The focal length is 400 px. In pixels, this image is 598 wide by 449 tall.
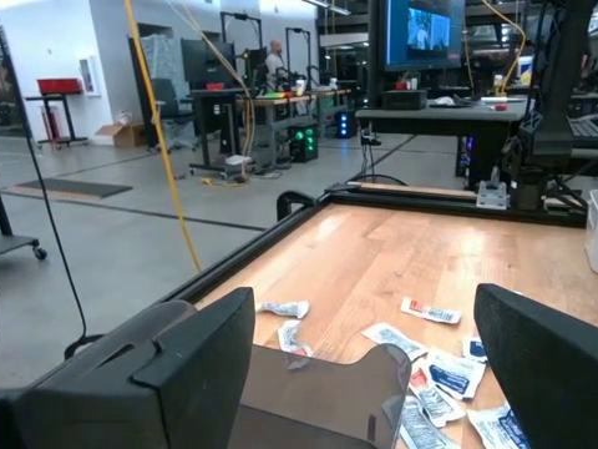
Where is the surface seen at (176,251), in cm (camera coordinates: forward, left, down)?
(274.9, 81.4, 18.1)

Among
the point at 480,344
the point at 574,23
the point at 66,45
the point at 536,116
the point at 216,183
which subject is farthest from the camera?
the point at 66,45

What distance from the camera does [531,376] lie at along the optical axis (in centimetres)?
7.9

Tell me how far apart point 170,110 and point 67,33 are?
191.2 cm

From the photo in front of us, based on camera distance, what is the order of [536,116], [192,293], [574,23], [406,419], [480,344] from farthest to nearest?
[536,116] > [574,23] > [192,293] > [480,344] > [406,419]

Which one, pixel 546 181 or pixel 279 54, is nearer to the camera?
pixel 546 181

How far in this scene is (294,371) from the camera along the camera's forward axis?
348 millimetres

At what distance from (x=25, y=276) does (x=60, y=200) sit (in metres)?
1.70

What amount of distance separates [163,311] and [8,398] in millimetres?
276

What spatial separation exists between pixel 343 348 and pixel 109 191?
431.1 cm

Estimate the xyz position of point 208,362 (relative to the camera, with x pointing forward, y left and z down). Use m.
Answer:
(0.077, 0.017, 0.026)

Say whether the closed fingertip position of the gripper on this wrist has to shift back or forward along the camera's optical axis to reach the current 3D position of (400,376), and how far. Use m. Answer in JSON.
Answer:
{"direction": "forward", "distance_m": 0.224}

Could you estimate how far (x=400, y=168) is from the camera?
3.67 m

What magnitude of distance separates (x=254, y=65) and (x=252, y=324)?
472.4 cm

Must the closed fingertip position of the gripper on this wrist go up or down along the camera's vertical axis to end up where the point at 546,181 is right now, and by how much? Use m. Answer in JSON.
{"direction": "up", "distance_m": 0.093}

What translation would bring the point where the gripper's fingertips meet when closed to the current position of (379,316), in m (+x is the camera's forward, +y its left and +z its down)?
(0.315, -0.069, 0.077)

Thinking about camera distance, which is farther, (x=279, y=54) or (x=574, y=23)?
(x=279, y=54)

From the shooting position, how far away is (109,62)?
545.3cm

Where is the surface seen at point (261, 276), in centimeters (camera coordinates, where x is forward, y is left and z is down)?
(52.5, 4.8, 6.7)

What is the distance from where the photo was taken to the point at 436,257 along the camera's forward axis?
554 millimetres

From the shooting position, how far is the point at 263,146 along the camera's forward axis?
4752 mm

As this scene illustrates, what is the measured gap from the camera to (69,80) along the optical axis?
5.48 metres

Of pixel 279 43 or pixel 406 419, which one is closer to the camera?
pixel 406 419

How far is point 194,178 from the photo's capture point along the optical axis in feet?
15.03

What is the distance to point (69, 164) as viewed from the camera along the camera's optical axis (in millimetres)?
5340

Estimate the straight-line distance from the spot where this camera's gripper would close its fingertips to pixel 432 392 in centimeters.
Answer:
24.9

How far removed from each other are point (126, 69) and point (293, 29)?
2.43 meters
